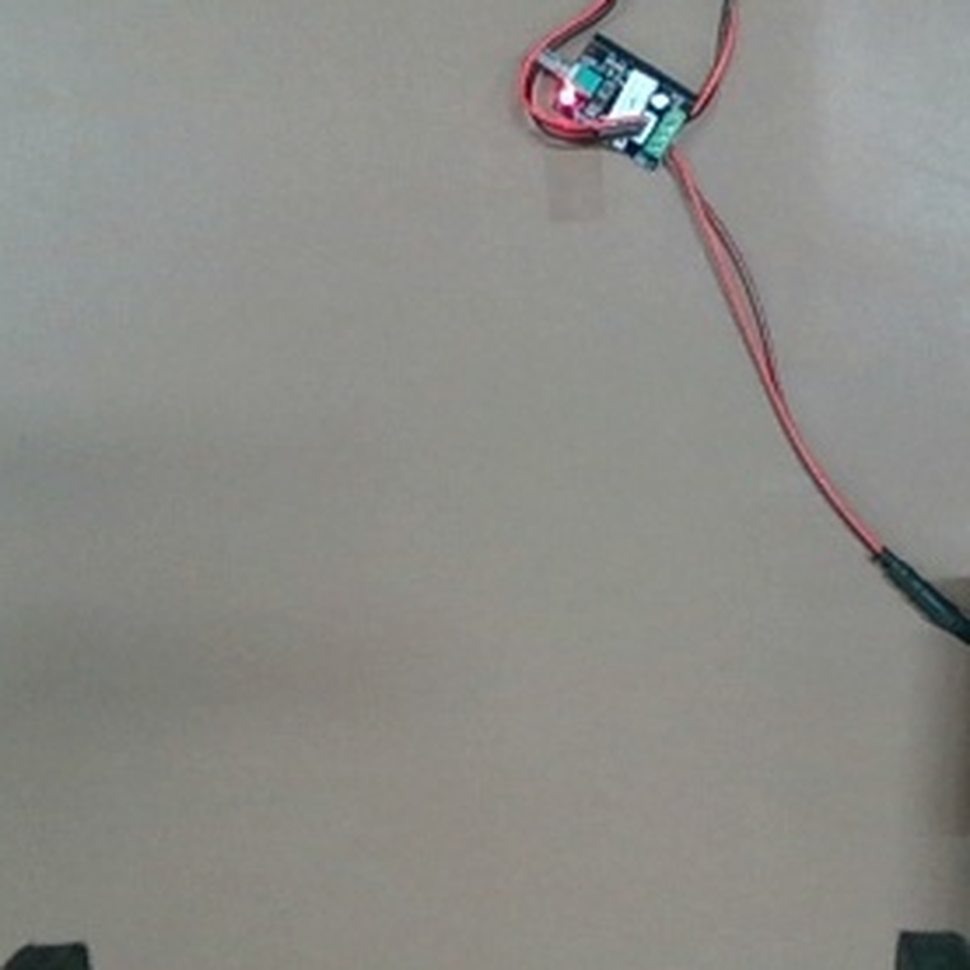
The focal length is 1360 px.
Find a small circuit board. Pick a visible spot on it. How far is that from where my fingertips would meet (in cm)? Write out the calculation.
Where the fingertips would meet: at (503, 969), depth ≈ 16.4 cm
Small circuit board: at (614, 89), depth ≈ 54.2 cm
Ahead = object depth − fingertip depth = 54.2 − 16.4 = 37.8 cm
Right of the fingertips ≈ 2.1 cm
Down from the fingertips ≈ -20.9 cm
Straight-line distance = √(ahead² + right² + down²) = √(37.8² + 2.1² + (-20.9)²) = 43.2 cm
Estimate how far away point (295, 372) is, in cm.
56.4
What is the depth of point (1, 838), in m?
0.59
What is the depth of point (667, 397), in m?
0.57
